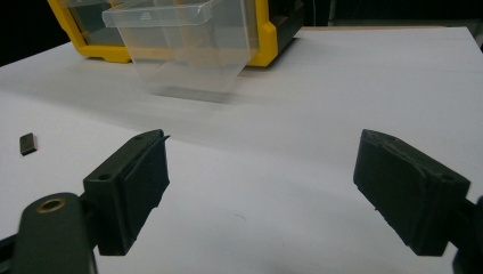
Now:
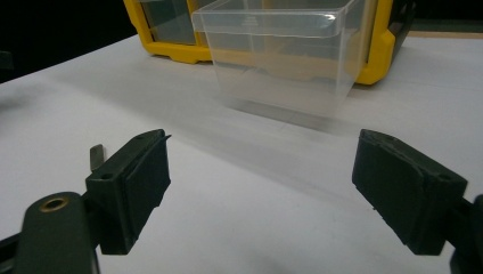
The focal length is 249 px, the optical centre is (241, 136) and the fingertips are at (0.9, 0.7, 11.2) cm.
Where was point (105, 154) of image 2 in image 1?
[37, 141]
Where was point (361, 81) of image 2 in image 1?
[257, 64]
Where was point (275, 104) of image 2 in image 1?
[184, 85]
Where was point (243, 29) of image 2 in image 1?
[141, 22]
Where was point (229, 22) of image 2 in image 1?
[131, 17]
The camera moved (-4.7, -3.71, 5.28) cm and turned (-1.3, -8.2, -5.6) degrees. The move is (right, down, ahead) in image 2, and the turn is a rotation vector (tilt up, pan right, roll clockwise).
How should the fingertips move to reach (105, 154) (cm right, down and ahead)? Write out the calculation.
In image 1: (37, 141)
Lens distortion: small
Without the rotation = (37, 141) rotated by (1.3, 8.2, 5.6) degrees = (91, 119)
Parallax in y = 119 − 154 = -35 px
Pixels from centre = 119 − 136 = -17 px
Depth = (focal length × move down − pixels from centre × move ahead) ÷ parallax = (249 × (-3.71) − (-17) × 5.28) ÷ (-35) = (-923.79 − (-89.76)) ÷ (-35) = -834.03 ÷ (-35) = 23.8 cm
Right of the camera = (x − centre x) × depth ÷ focal length = (105 − 241) × 23.8 ÷ 249 = -13.0 cm
Down from the camera = (y − centre y) × depth ÷ focal length = (154 − 136) × 23.8 ÷ 249 = 1.7 cm
From the fingertips = (right, down, depth) − fingertips = (-13.0, 1.7, 23.8) − (0.9, 0.7, 11.2) = (-13.9, 1.0, 12.6) cm
Would the fingertips close on that exact spot? no
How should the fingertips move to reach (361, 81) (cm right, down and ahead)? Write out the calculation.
In image 1: (257, 64)
Lens distortion: small
Without the rotation = (257, 64) rotated by (1.3, 8.2, 5.6) degrees = (301, 60)
Parallax in x = 301 − 361 = -60 px
Pixels from centre = 301 − 241 = 60 px
Depth = (focal length × move right − pixels from centre × move ahead) ÷ parallax = (249 × (-4.7) − 60 × 5.28) ÷ (-60) = (-1170.3 − 316.8) ÷ (-60) = -1487.1 ÷ (-60) = 24.8 cm
Right of the camera = (x − centre x) × depth ÷ focal length = (361 − 241) × 24.8 ÷ 249 = 12.0 cm
Down from the camera = (y − centre y) × depth ÷ focal length = (81 − 136) × 24.8 ÷ 249 = -5.5 cm
From the fingertips = (right, down, depth) − fingertips = (12.0, -5.5, 24.8) − (0.9, 0.7, 11.2) = (11.1, -6.2, 13.6) cm
Would the fingertips close on that exact spot? no
